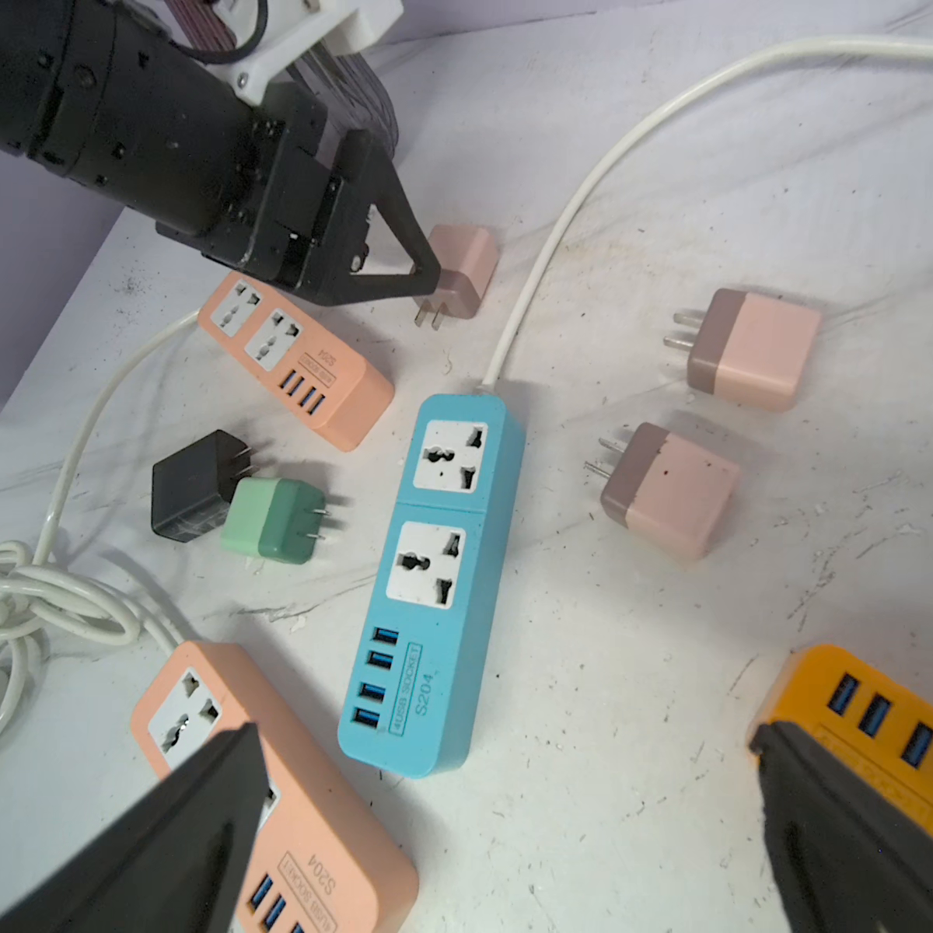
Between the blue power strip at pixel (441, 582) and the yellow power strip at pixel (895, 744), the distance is 16.9 centimetres.
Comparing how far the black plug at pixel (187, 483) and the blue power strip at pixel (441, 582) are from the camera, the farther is the black plug.
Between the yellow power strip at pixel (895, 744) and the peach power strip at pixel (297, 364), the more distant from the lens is the peach power strip.
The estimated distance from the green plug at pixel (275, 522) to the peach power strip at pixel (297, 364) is 9.1 centimetres.
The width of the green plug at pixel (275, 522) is 5.2 centimetres.
